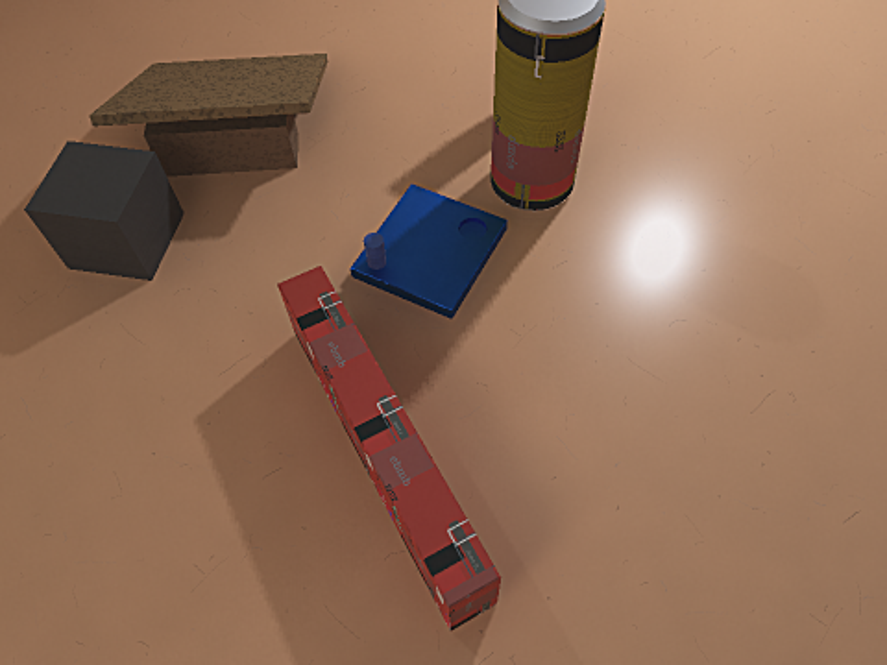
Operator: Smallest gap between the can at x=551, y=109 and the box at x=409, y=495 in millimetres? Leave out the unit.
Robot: 128
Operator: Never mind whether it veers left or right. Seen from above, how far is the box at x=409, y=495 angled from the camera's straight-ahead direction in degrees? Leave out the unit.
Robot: 26
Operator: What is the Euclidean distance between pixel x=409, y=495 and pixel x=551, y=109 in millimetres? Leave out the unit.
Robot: 213
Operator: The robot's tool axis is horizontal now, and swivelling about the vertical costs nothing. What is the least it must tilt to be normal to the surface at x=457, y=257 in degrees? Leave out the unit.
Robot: 90
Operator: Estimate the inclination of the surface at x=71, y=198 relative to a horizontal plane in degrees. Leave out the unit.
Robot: 0
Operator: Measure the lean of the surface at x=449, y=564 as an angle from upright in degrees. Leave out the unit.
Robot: 90
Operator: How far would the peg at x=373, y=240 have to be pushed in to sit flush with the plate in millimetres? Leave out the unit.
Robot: 20
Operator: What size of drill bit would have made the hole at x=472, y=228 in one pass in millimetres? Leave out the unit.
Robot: 17
